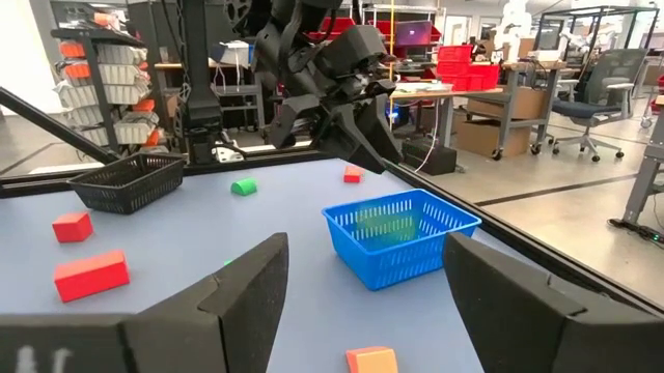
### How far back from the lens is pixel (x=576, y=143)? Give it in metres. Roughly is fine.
about 3.94 metres

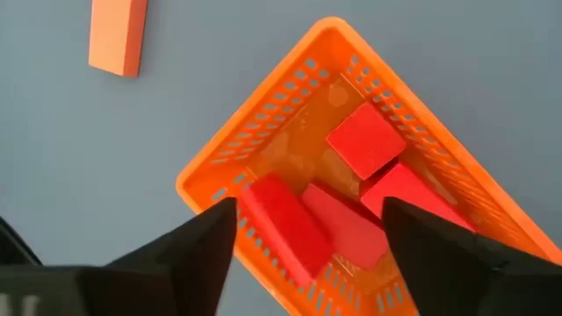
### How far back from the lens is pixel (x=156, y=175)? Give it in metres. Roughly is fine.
about 0.22 metres

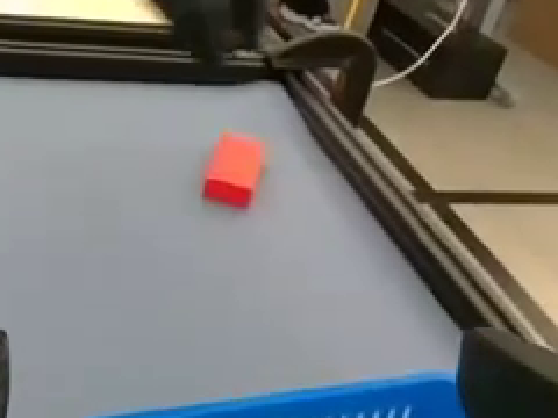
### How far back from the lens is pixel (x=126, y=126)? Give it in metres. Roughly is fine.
about 0.50 metres

